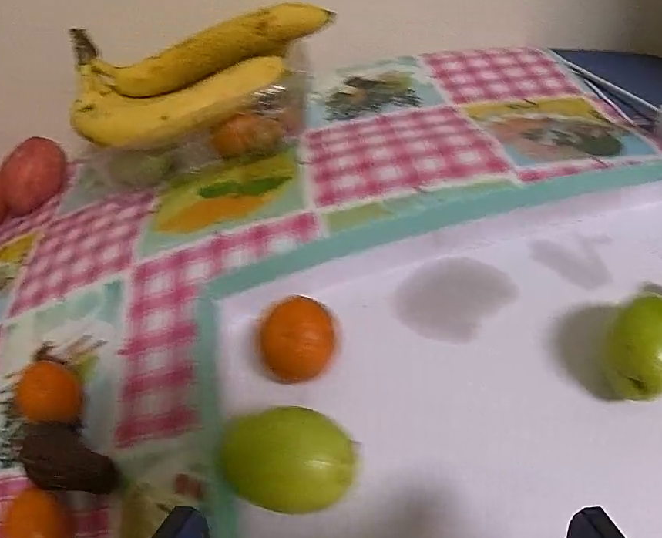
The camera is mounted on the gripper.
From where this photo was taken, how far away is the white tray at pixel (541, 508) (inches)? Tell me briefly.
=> That's 5.8 inches.
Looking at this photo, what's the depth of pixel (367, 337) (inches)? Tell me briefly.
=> Roughly 8.6 inches.
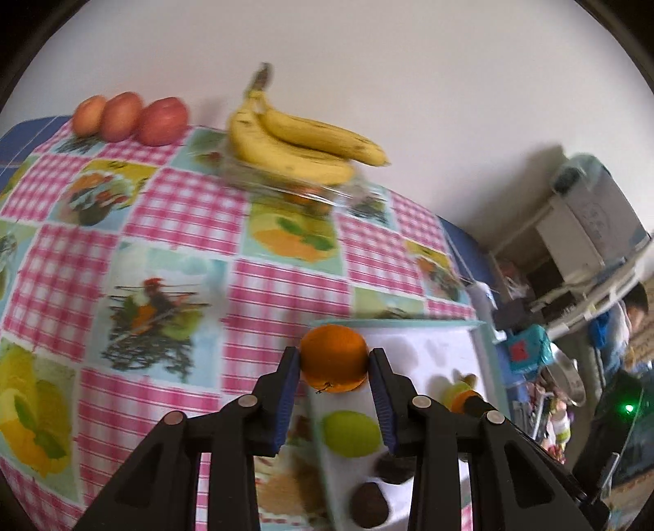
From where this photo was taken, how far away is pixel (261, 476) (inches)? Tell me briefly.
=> That's 5.9 inches.
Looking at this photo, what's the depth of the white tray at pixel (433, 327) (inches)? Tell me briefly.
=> Roughly 11.6 inches.
